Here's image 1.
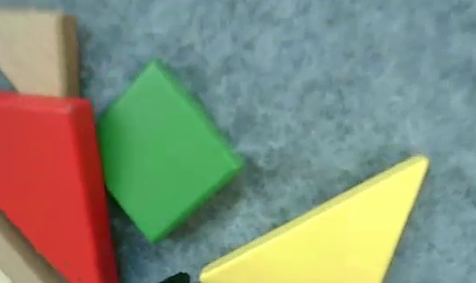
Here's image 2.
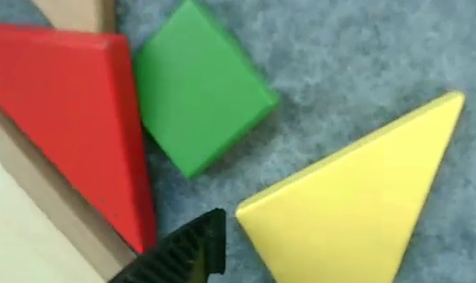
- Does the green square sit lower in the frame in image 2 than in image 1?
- no
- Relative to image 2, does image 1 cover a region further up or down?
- up
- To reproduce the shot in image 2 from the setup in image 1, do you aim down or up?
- down
